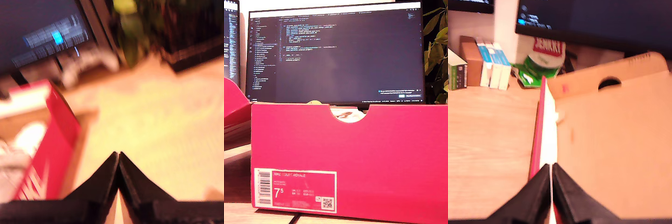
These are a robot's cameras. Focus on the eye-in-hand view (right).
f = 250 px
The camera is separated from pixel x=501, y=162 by 34.2 centimetres.
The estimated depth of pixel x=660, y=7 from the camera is 46.9 centimetres.
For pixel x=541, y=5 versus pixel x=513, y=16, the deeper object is pixel x=513, y=16.
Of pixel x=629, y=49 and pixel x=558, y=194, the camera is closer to pixel x=558, y=194.
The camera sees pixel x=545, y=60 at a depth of 58.1 centimetres.
